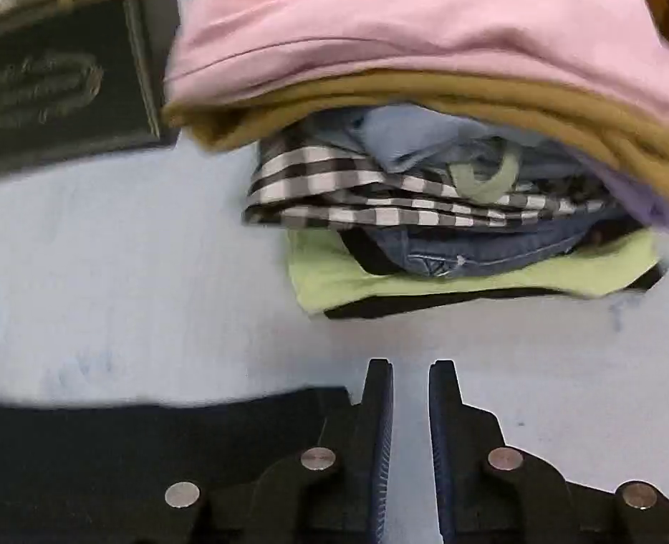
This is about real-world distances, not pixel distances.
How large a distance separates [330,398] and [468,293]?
90mm

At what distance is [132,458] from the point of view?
0.594ft

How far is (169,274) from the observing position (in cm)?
25.2

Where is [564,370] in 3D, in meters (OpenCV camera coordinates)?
(0.113, 0.051, 0.193)

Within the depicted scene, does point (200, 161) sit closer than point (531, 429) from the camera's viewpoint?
No

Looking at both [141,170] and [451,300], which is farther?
[141,170]

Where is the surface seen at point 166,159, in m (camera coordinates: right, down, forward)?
(-0.129, -0.082, 0.308)

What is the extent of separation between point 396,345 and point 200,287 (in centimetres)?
11.5

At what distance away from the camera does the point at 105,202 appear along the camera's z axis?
0.960 feet

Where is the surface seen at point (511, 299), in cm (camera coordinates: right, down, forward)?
(9.3, 1.5, 21.8)

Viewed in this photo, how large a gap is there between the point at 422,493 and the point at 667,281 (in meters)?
0.189

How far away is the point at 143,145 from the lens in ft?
1.049

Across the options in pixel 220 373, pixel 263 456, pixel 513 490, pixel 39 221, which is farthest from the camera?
pixel 39 221

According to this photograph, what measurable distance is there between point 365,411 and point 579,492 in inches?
2.09

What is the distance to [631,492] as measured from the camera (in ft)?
0.199

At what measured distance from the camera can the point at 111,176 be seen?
307 mm

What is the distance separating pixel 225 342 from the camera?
22.4 centimetres

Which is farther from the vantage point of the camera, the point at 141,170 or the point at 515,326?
the point at 141,170

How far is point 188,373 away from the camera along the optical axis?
0.712 ft

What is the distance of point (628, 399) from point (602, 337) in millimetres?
37

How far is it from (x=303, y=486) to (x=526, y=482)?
41 mm

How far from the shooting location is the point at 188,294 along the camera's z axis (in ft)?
0.797

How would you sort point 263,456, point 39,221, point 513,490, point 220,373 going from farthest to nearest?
point 39,221
point 220,373
point 263,456
point 513,490
